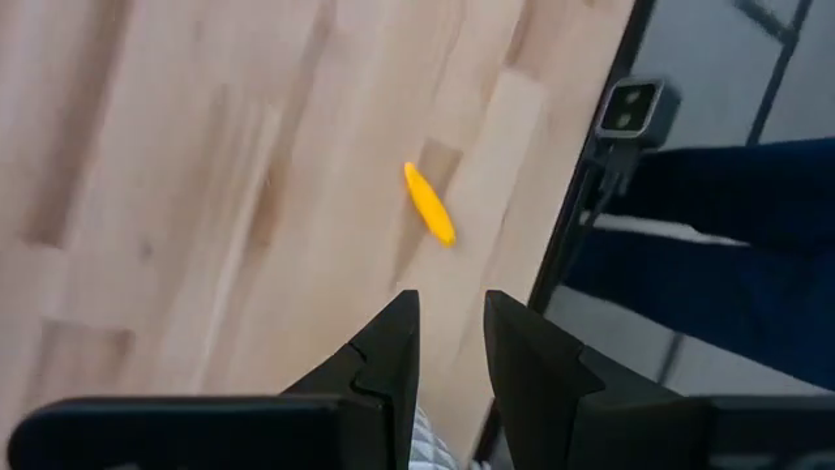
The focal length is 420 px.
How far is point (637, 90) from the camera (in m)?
0.319
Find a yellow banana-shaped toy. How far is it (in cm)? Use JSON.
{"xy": [424, 197], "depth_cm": 29.9}
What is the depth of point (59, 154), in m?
0.233
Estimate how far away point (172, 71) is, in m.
0.243
